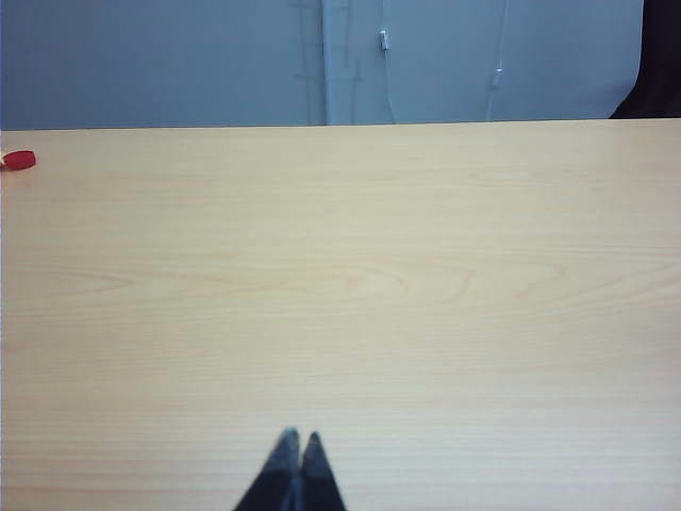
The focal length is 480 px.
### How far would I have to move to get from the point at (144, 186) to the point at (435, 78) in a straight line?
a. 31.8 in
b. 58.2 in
b

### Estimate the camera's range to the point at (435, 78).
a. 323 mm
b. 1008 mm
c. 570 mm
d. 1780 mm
d

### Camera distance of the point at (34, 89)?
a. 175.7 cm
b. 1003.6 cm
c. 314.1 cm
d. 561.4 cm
a

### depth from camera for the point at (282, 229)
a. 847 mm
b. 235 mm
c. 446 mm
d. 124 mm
c

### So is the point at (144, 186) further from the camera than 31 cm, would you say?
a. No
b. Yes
b

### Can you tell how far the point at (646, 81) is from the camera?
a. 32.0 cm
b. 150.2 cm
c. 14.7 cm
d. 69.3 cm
b

